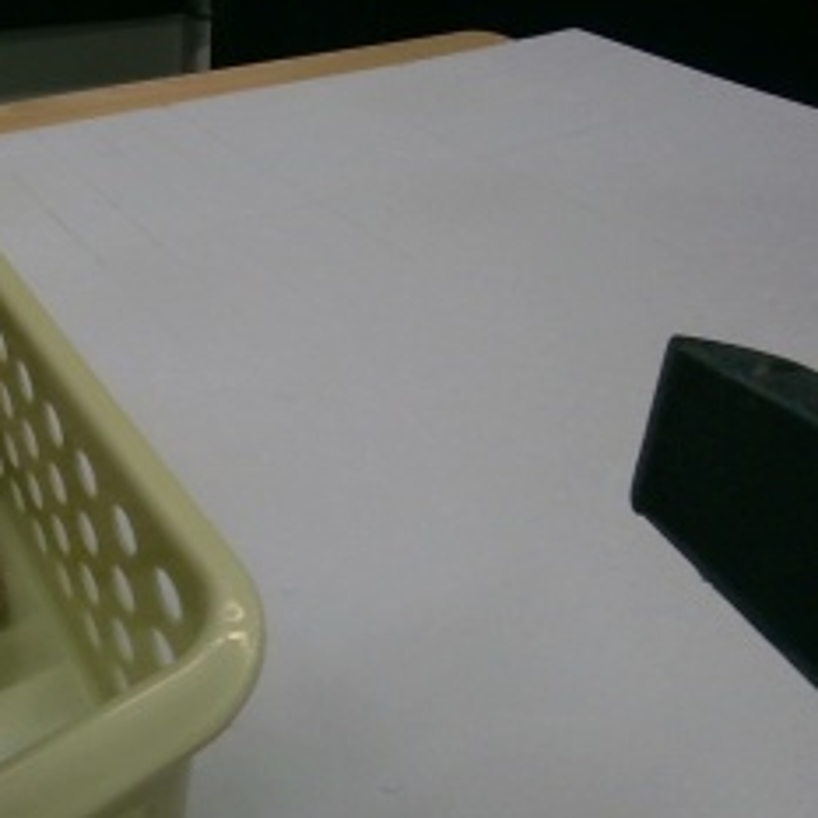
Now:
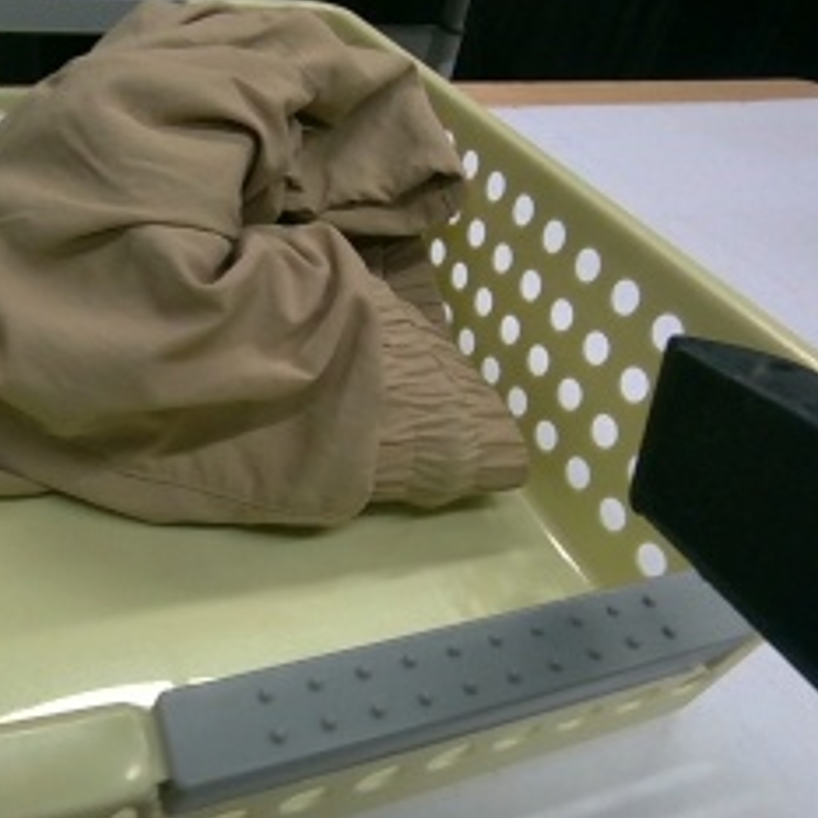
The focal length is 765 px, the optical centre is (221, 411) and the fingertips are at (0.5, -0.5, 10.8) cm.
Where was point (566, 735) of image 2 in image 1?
out of view
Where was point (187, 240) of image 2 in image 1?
out of view
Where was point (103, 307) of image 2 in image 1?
out of view
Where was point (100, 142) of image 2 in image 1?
out of view
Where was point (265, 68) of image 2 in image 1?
out of view
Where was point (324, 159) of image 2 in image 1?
out of view
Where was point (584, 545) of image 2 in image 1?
[87, 661]
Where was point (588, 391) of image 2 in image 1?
[64, 479]
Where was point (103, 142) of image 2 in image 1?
out of view
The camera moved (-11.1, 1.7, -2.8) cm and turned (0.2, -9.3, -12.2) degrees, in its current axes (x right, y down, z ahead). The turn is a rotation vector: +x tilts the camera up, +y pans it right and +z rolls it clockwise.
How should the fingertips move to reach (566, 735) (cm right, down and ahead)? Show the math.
In image 1: out of view, so can't triangulate
Estimated depth ≈ 16.6 cm
Right of the camera = (x - centre x) · depth / focal length = (566 - 221) · 16.6 / 765 = 7.5 cm
Down from the camera = (y - centre y) · depth / focal length = (735 - 411) · 16.6 / 765 = 7.0 cm
Offset = (right, down, depth) - fingertips = (7.5, 7.0, 16.6) - (0.5, -0.5, 10.8) = (7.0, 7.5, 5.8) cm
Between the fingers? no
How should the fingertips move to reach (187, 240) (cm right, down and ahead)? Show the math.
In image 1: out of view, so can't triangulate
Estimated depth ≈ 17.2 cm
Right of the camera = (x - centre x) · depth / focal length = (187 - 221) · 17.2 / 765 = -0.8 cm
Down from the camera = (y - centre y) · depth / focal length = (240 - 411) · 17.2 / 765 = -3.8 cm
Offset = (right, down, depth) - fingertips = (-0.8, -3.8, 17.2) - (0.5, -0.5, 10.8) = (-1.3, -3.3, 6.4) cm
Between the fingers? no
